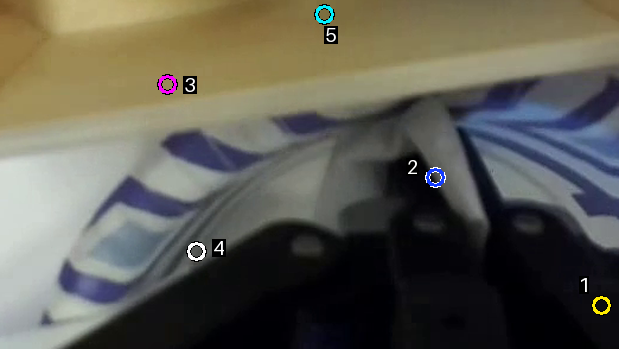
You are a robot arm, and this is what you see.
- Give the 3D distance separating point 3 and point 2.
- around 4.8cm
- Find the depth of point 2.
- around 14.8cm
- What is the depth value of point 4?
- around 17.4cm
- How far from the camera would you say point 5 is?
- around 15.1cm
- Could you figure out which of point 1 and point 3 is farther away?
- point 3
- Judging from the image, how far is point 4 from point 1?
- around 9.0cm
